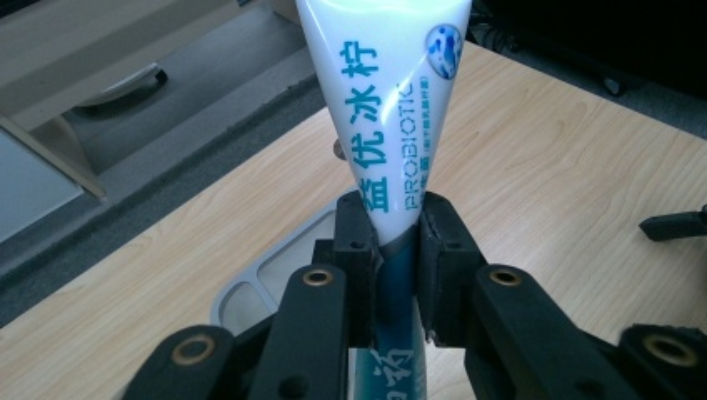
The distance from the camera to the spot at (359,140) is 3 inches.
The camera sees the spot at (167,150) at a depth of 56 inches.
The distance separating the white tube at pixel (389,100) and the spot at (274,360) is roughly 2 inches.
